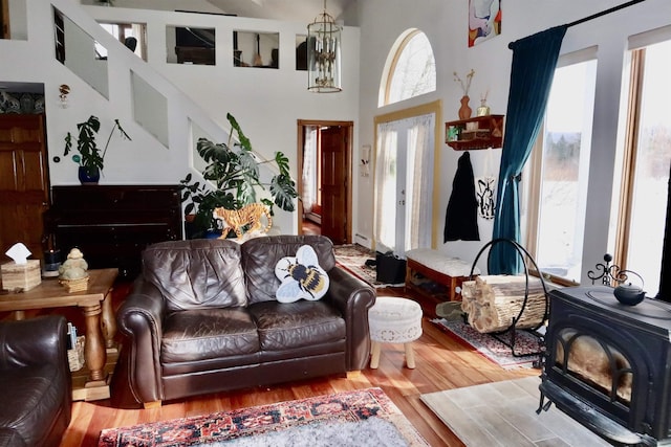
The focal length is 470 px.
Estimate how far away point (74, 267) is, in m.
2.793
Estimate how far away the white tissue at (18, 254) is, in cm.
280.3
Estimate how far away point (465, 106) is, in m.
4.594
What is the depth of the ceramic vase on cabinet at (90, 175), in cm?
555.5
